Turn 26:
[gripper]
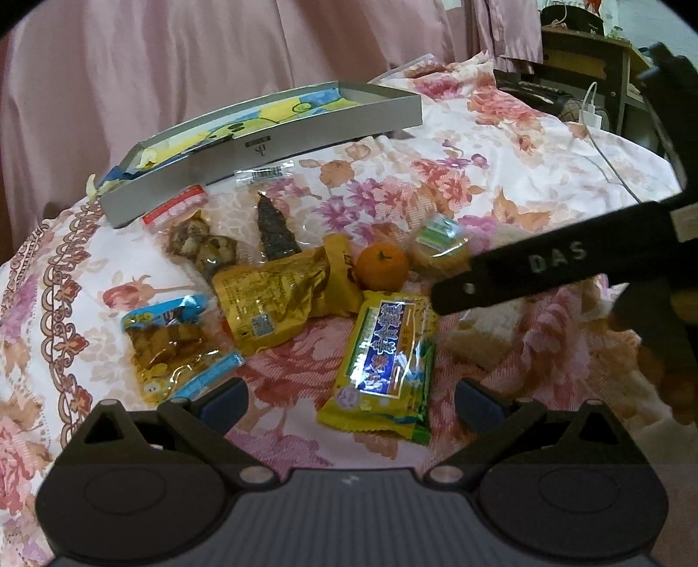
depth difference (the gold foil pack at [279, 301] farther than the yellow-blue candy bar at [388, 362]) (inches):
1
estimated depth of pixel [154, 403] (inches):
6
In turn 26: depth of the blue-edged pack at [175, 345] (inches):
7
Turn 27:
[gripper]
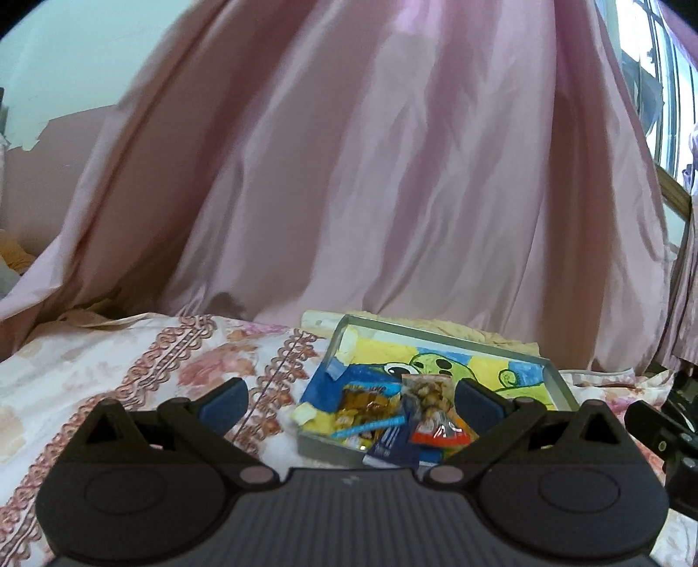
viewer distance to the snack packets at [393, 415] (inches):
12
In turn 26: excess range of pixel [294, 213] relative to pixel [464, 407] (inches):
5
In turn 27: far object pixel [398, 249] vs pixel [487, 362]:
pixel [398, 249]
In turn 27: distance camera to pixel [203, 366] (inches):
14
